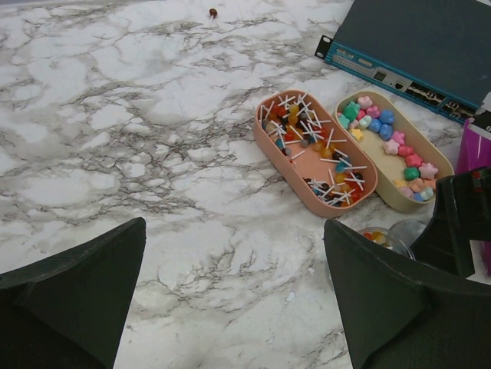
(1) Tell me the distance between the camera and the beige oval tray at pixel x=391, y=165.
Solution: 45.1 cm
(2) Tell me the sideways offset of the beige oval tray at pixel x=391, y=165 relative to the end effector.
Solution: Right: 22.4 cm
